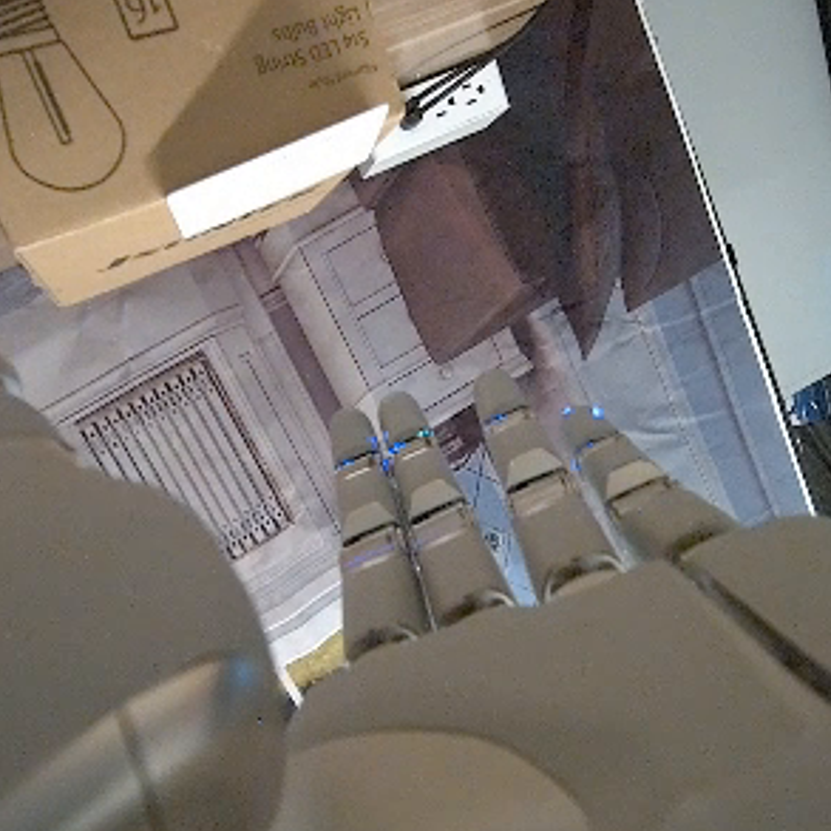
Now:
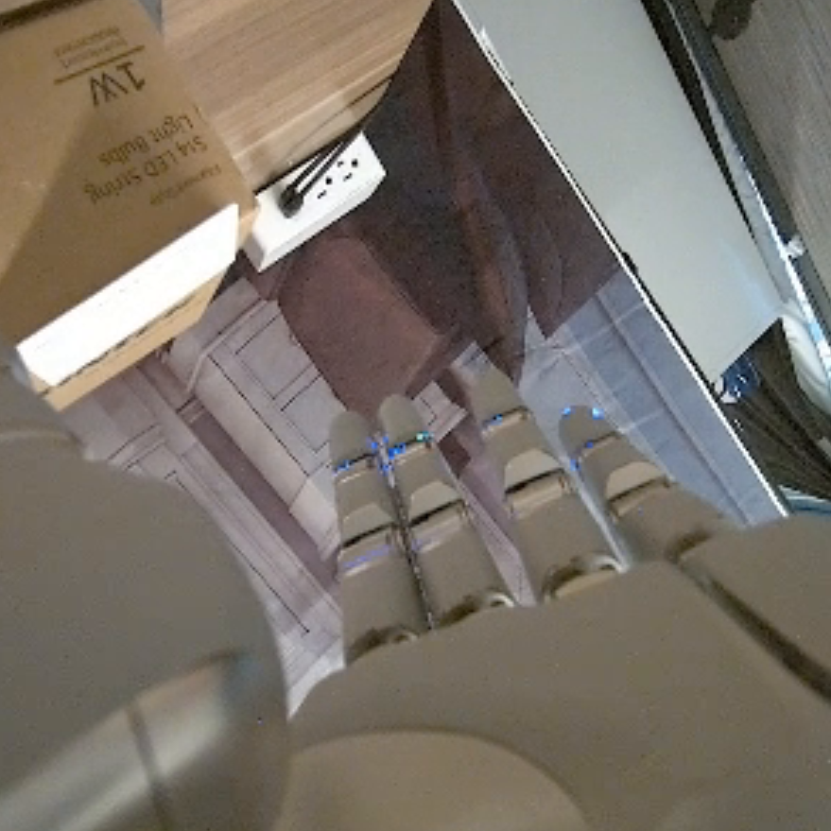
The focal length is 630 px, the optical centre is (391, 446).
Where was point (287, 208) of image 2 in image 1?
[406, 120]
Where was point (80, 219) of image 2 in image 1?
[246, 88]
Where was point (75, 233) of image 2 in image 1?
[239, 100]
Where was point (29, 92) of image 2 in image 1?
out of view
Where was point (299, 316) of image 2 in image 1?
[391, 232]
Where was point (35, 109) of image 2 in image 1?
out of view
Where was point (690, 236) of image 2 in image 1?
[797, 245]
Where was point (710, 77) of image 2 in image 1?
out of view
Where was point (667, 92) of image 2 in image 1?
[814, 84]
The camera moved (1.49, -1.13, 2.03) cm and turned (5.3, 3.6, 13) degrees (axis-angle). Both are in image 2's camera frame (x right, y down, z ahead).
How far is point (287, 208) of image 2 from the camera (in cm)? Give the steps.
Match in image 1: (406, 120)
Lens distortion: small, but non-square pixels can throw off triangulation
Depth ~ 55.9 cm
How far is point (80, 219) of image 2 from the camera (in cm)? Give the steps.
Match in image 1: (246, 88)
Lens distortion: small, but non-square pixels can throw off triangulation
Depth ~ 21.2 cm
